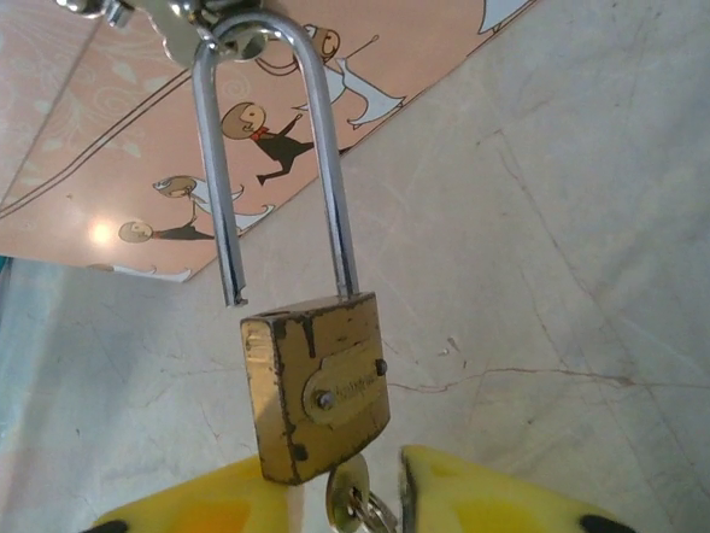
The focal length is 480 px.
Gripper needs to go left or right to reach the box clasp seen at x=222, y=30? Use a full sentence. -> With respect to the fingers, the box clasp seen at x=222, y=30 is located on the left.
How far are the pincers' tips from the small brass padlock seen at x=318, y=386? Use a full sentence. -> The gap between the jaw tips and the small brass padlock seen at x=318, y=386 is about 2.6 cm.
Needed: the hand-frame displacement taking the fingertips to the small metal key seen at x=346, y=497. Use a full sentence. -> Using the gripper's own axes, the move from the fingertips to the small metal key seen at x=346, y=497 is 0.1 cm left, 0.2 cm down and 0.5 cm back.
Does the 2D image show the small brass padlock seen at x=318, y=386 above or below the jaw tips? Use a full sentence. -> In the 2D image, the small brass padlock seen at x=318, y=386 is above the jaw tips.
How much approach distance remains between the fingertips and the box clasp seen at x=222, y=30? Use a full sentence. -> The approach-axis offset between the TCP and the box clasp seen at x=222, y=30 is 2.7 cm.
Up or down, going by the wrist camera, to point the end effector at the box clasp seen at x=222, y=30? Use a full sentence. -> For the jaws to point directly at the box clasp seen at x=222, y=30, the camera frame direction is up.
